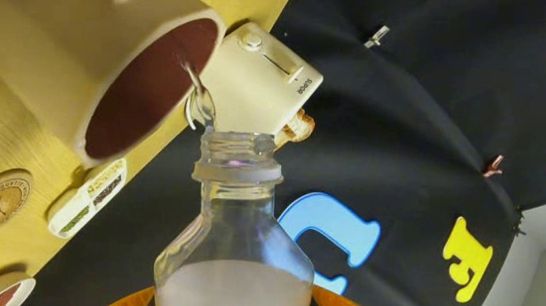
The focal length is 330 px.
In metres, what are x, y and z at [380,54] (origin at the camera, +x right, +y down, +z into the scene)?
(0.406, -0.412, 1.111)

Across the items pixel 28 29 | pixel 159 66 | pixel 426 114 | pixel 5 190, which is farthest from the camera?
pixel 426 114

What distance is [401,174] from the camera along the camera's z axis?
1.040m

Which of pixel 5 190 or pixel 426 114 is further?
pixel 426 114

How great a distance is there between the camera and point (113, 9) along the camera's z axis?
0.087m

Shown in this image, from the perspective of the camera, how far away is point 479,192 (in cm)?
121.2

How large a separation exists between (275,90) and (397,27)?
2.650 ft

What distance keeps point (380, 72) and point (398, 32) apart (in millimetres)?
187

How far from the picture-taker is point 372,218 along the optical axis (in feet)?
3.066

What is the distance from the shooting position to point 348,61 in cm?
108.2

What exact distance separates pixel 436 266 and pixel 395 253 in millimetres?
227

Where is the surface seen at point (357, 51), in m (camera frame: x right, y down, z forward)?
(0.312, -0.414, 1.095)

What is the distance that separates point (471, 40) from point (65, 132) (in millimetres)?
1196

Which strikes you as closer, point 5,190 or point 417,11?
point 5,190

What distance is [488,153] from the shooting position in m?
1.223

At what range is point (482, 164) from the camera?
1.261 meters

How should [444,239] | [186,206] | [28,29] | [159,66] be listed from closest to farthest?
[28,29], [159,66], [186,206], [444,239]

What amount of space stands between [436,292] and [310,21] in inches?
46.91

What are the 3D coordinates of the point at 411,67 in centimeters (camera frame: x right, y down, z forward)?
(53.0, -36.4, 111.5)

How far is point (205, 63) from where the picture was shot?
15.6cm

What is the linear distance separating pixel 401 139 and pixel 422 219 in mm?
330

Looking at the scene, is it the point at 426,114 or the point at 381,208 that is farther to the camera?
the point at 426,114

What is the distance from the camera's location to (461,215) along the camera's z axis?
3.644ft
